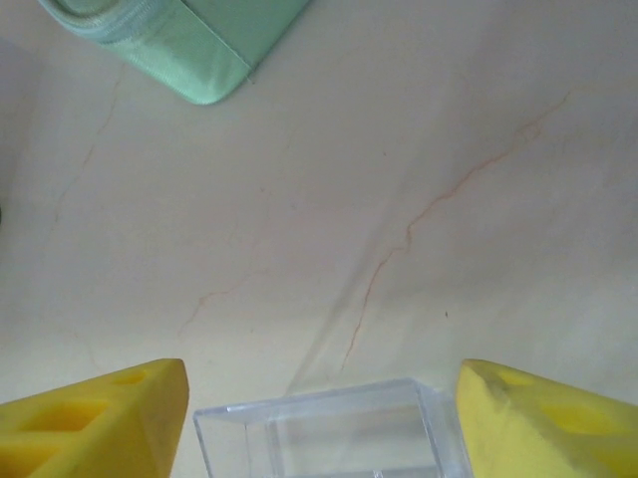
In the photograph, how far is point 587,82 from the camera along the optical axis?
187 mm

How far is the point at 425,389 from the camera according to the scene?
197 millimetres

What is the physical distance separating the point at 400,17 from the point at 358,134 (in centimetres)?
7.4

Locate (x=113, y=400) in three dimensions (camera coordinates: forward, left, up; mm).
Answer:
(70, 37, -29)

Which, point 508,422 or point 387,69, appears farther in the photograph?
point 387,69

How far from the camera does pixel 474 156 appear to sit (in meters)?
0.202

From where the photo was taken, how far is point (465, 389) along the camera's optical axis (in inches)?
3.55

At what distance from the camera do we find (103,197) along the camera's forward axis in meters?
0.302

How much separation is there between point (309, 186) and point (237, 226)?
0.178ft

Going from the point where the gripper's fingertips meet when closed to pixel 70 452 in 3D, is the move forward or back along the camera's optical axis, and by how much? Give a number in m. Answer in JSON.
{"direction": "back", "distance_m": 0.039}

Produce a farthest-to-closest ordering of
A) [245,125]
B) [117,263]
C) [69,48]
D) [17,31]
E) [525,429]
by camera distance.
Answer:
[17,31] → [69,48] → [117,263] → [245,125] → [525,429]

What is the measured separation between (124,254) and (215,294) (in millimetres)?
87

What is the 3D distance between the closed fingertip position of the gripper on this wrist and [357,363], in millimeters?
124

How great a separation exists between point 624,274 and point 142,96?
32.5 cm

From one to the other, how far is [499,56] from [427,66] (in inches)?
1.47

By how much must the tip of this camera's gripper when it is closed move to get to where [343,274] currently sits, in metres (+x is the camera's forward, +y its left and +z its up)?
(0.127, -0.013, 0.014)

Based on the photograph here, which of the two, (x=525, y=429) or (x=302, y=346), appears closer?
(x=525, y=429)

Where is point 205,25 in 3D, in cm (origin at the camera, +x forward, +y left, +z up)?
(22.0, 6.3, 12.1)

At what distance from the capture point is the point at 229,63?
244mm

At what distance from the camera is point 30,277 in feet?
1.060

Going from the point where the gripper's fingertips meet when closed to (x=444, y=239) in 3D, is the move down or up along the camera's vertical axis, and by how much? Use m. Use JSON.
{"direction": "up", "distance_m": 0.033}

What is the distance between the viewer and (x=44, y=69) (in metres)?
0.351

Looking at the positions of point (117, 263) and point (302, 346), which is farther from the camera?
point (117, 263)

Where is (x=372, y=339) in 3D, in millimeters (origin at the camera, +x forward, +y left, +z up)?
(210, -30, -54)

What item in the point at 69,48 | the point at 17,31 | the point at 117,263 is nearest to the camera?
the point at 117,263

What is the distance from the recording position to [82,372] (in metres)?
0.288

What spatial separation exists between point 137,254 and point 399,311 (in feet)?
0.625
